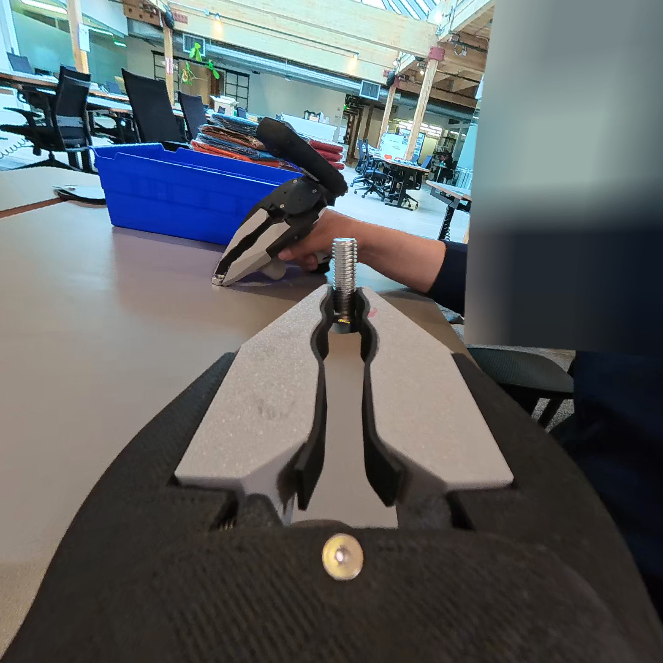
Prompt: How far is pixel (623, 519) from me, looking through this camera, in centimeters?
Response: about 24.5 centimeters

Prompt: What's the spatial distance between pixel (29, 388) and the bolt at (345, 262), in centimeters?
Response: about 22.4 centimeters

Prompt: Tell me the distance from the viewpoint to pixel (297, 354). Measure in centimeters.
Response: about 9.6 centimeters

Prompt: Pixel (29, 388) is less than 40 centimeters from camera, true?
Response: yes

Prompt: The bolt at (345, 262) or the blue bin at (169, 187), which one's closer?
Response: the bolt

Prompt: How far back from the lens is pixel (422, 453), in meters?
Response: about 0.069 meters

